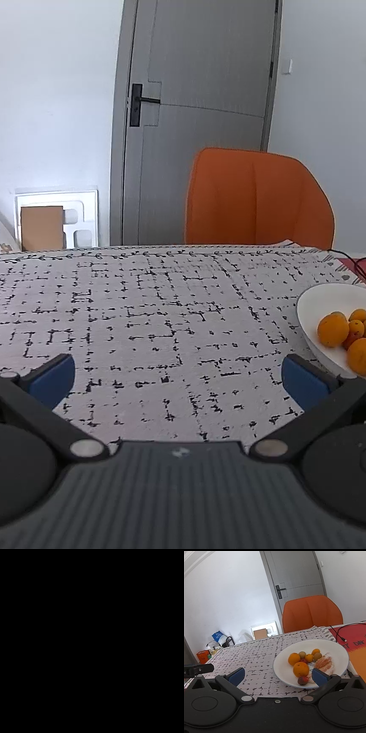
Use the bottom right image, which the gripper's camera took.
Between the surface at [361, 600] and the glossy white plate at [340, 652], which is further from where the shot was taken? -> the surface at [361, 600]
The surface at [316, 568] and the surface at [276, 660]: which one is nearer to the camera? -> the surface at [276, 660]
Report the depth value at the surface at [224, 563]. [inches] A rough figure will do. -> ~53 in
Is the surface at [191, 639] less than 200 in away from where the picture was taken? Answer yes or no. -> yes
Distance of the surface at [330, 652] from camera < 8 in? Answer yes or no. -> no
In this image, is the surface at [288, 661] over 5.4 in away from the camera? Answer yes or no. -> yes
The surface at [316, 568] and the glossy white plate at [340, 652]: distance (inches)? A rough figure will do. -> ~65 in
